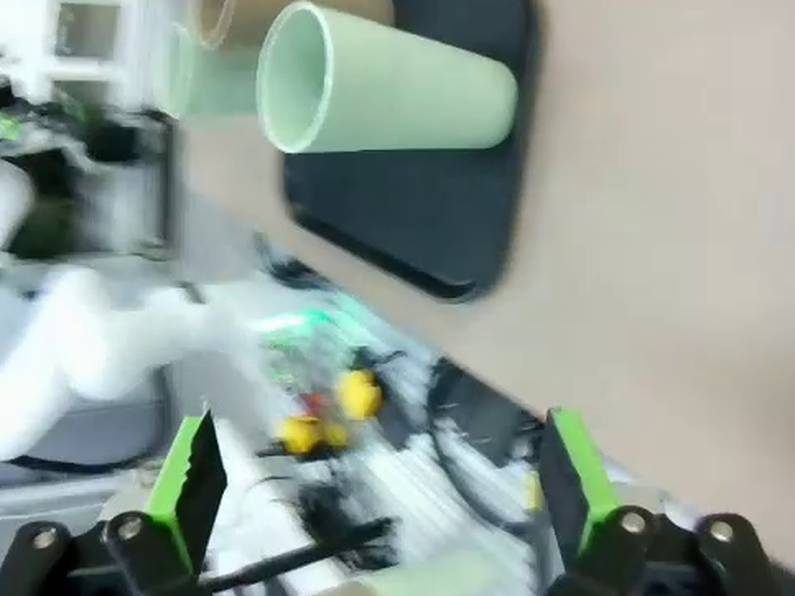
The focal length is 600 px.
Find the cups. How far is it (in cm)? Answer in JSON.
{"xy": [389, 81], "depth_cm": 32.0}
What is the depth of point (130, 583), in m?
0.080
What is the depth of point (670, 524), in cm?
9.7
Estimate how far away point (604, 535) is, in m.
0.091
